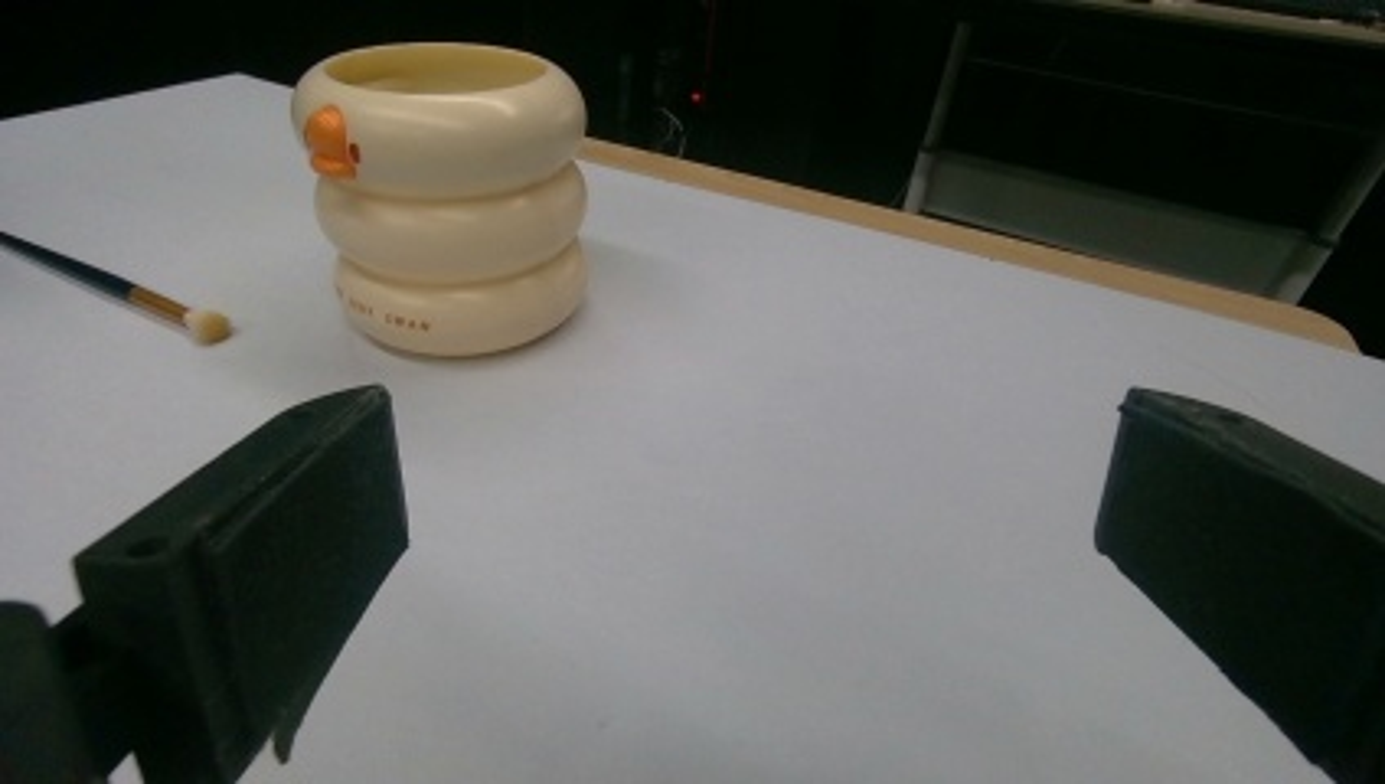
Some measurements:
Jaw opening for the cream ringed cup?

Close to 9.5 centimetres.

